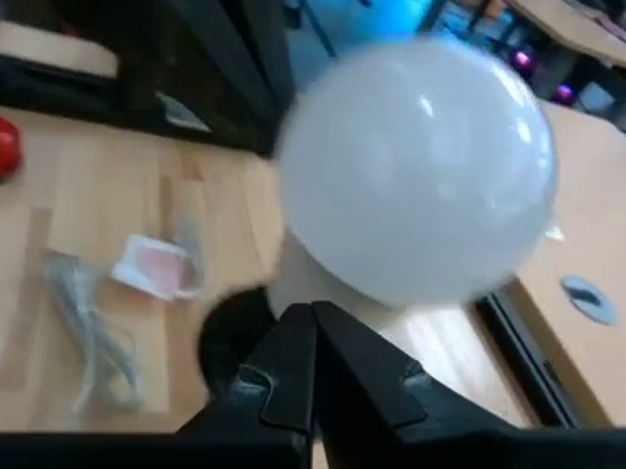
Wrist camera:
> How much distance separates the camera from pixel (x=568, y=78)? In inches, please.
It's about 110.0 inches away.
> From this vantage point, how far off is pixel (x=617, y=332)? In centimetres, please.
Somewhere near 63.6 centimetres.
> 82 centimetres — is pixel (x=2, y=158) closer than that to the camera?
yes
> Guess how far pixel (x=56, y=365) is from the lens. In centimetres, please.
Depth: 33.4 centimetres.
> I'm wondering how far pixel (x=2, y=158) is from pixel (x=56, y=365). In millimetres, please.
Roughly 193 millimetres.
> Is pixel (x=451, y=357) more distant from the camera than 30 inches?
no
